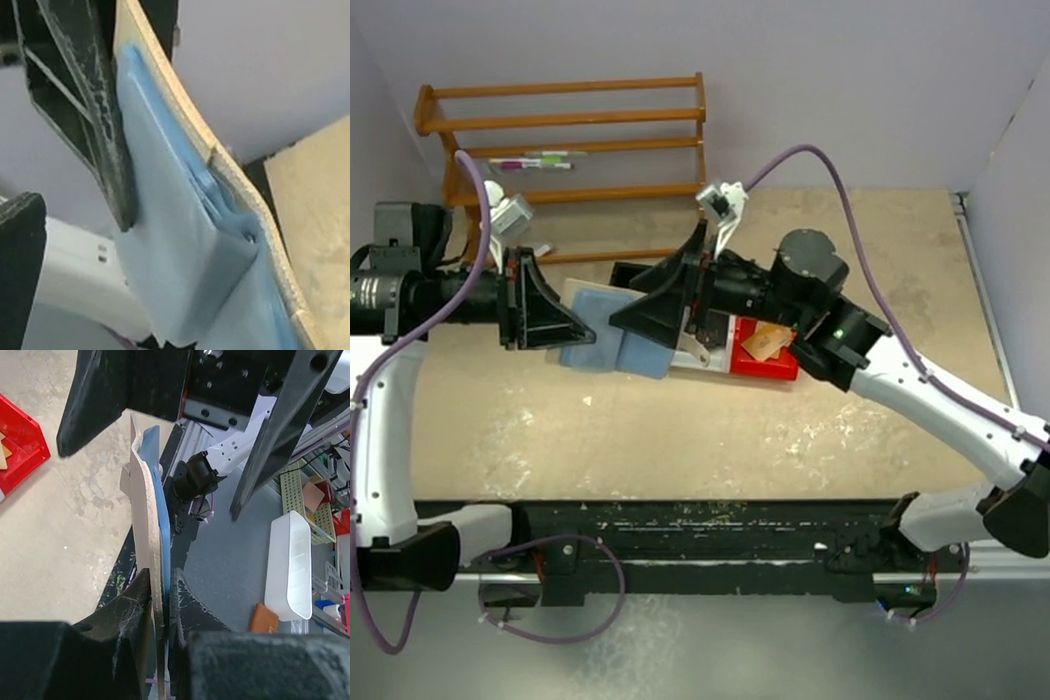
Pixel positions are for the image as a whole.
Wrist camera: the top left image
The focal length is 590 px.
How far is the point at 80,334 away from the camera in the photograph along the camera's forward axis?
30.26 inches

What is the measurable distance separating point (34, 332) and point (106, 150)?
696 millimetres

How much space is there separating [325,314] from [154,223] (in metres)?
0.447

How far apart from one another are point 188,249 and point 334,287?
471 mm

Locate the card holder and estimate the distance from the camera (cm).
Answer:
(171, 228), 16.5 cm

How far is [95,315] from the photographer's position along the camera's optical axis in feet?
1.591

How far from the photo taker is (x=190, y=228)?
0.497 feet

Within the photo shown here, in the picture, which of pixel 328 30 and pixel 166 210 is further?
pixel 328 30

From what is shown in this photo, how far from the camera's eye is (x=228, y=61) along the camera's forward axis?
2.284ft

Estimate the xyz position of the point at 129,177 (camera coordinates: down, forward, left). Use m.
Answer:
(0.001, 0.185, 0.014)

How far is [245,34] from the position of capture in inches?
26.44

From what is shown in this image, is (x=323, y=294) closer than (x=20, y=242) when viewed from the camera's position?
No

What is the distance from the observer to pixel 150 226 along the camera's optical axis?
18.2 cm

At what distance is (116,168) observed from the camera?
18.5cm

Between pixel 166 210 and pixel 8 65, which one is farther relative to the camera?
pixel 8 65

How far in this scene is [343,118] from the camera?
72.3cm

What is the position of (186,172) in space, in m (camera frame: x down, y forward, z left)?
(-0.001, 0.146, -0.003)

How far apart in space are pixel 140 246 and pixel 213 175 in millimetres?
59
